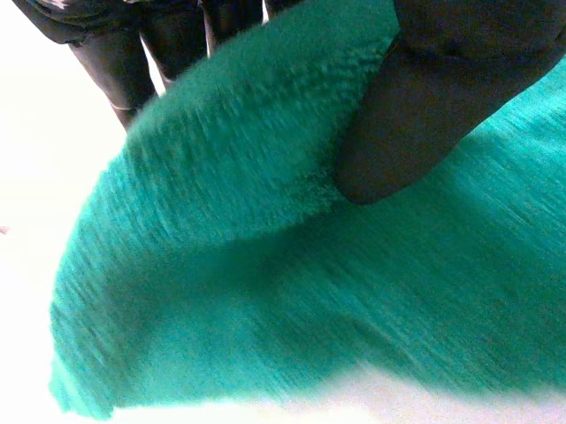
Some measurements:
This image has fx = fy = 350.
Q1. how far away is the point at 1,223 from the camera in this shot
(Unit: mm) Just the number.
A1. 600

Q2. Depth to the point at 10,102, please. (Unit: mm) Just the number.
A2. 535

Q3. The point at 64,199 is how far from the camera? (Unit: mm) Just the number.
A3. 563

